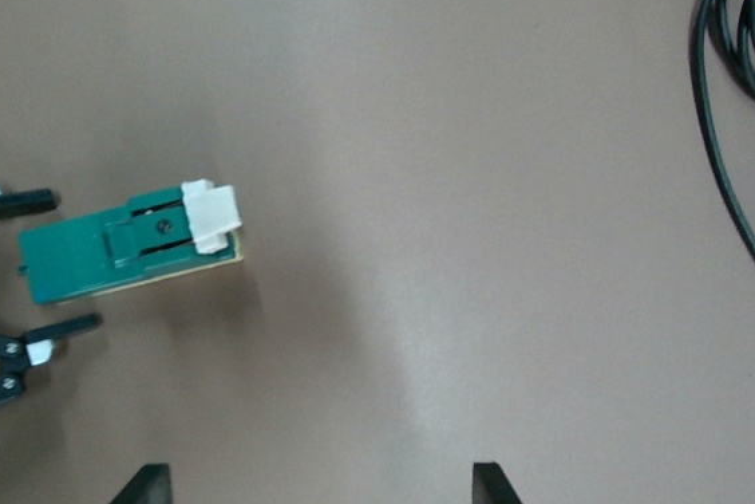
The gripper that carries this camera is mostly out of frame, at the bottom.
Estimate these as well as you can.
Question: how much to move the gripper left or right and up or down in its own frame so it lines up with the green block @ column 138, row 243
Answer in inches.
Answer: Left 4.2 inches; up 2.9 inches.

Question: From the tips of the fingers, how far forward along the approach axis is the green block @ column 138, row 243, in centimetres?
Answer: Approx. 12.9 centimetres.

